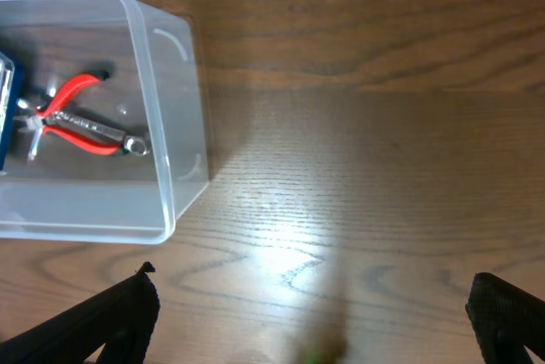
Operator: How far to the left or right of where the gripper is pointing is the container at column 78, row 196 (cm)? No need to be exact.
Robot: Looks like 25 cm left.
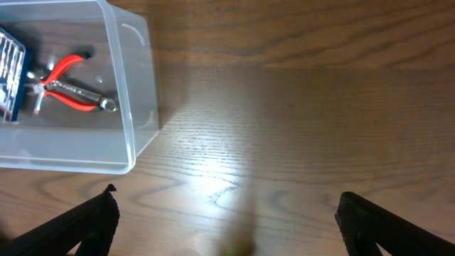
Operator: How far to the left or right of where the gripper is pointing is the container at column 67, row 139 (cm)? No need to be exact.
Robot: Looks like 25 cm left.
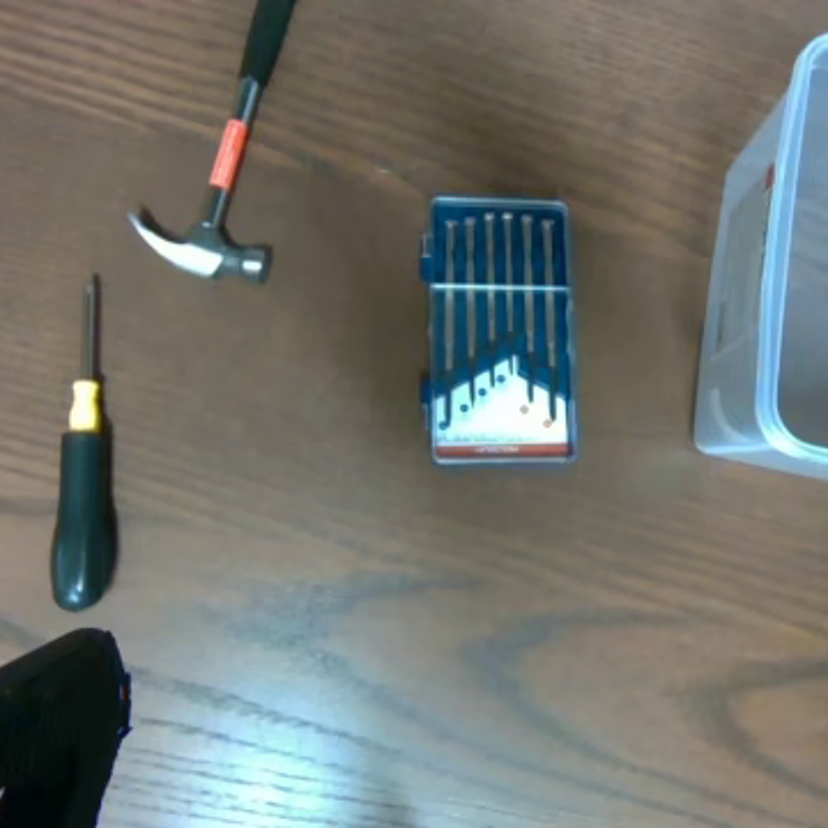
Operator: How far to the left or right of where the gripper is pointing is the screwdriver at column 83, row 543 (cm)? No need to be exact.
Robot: Looks like 17 cm left.
